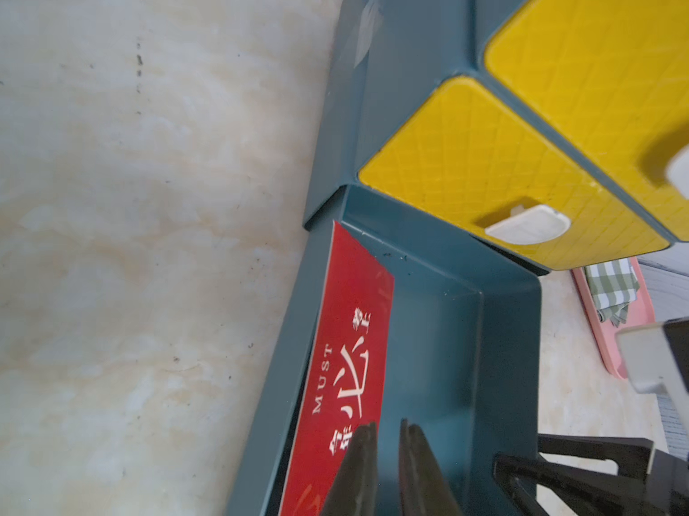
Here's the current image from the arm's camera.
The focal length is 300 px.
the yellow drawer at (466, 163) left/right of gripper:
right
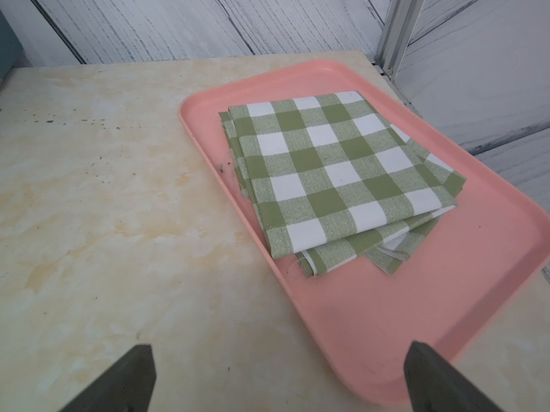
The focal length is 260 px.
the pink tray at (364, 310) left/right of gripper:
right
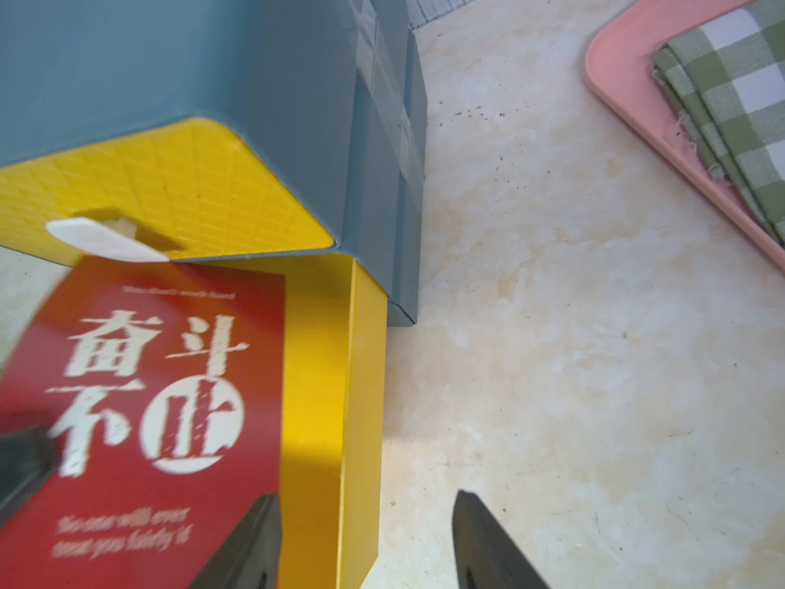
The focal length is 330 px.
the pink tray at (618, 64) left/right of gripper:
right
